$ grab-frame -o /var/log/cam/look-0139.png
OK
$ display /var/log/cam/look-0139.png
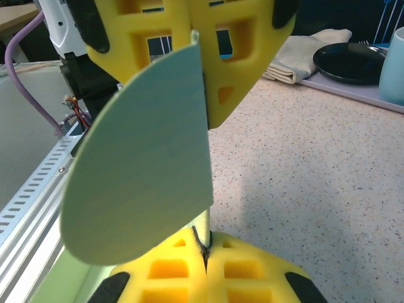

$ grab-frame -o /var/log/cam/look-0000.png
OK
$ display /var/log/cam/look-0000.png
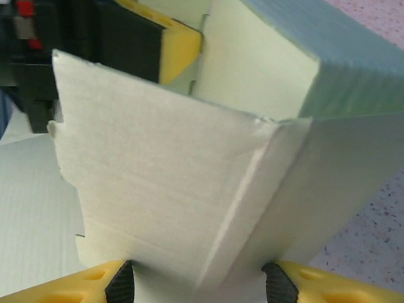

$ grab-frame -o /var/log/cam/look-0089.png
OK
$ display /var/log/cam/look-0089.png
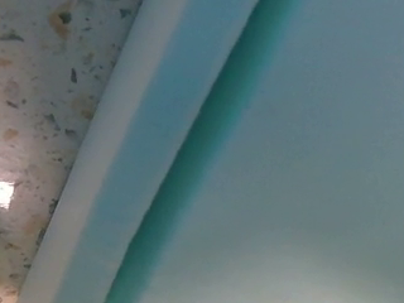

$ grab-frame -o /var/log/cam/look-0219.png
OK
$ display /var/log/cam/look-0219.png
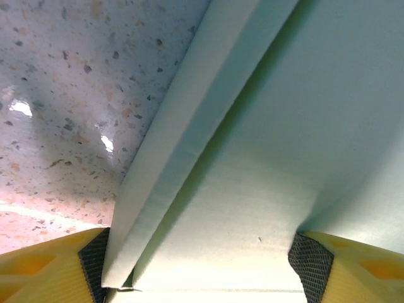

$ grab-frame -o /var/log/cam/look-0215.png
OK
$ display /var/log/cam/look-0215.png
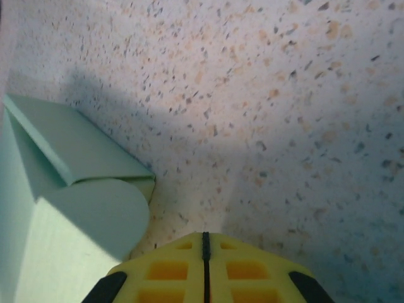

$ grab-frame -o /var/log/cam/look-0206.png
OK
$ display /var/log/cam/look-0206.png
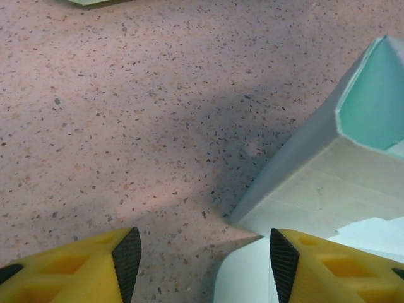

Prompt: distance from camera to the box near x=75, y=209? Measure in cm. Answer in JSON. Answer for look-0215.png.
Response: {"value_cm": 8.9}

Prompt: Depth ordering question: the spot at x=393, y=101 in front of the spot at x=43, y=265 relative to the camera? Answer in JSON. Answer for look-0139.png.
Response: {"value": false}

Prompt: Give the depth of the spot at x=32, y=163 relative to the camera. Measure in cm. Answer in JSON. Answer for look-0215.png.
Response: {"value_cm": 11.0}

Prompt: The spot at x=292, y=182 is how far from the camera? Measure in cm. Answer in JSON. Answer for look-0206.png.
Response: {"value_cm": 8.4}

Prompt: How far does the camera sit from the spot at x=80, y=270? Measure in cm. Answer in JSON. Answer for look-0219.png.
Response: {"value_cm": 7.1}

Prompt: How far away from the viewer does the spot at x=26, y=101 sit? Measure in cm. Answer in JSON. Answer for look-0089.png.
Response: {"value_cm": 8.9}

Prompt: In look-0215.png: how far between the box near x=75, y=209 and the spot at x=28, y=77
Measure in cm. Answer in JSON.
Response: {"value_cm": 21.7}

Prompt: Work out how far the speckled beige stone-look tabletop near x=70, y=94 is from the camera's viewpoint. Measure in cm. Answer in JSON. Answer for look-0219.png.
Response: {"value_cm": 7.8}

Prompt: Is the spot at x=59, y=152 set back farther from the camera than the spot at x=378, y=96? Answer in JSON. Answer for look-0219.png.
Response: {"value": true}

